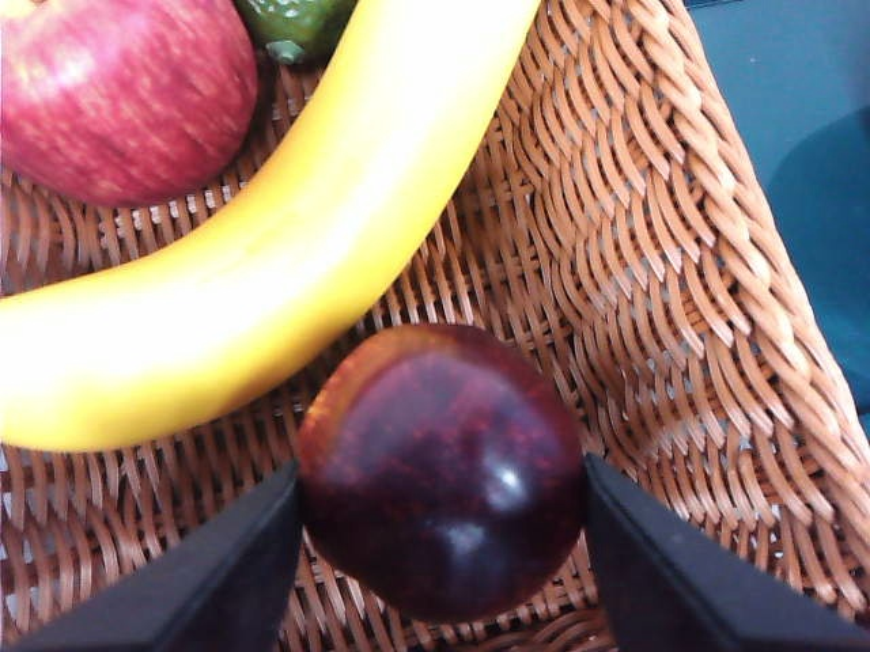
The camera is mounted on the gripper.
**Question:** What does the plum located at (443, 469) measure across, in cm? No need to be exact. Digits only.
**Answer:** 5

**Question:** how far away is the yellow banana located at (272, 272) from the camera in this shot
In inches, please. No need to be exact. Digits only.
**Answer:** 5

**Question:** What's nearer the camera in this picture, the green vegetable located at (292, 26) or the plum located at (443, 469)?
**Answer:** plum

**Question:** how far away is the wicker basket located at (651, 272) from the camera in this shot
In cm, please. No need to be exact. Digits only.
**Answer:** 15

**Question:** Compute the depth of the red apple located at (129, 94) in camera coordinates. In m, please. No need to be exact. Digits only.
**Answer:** 0.13

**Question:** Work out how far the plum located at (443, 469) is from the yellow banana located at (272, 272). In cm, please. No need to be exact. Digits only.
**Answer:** 6

